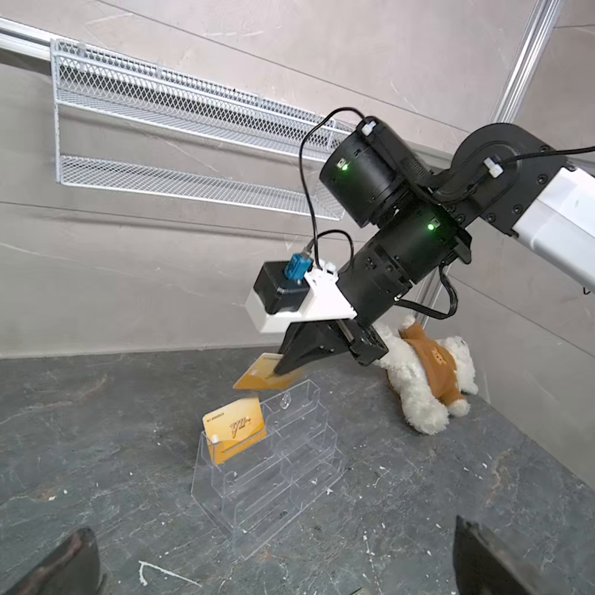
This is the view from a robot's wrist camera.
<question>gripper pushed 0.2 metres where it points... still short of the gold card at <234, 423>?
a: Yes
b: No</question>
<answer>a</answer>
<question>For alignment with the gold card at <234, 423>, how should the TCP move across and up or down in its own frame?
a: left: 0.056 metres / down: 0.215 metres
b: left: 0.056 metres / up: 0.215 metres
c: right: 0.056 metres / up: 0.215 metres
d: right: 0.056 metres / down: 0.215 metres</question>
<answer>a</answer>
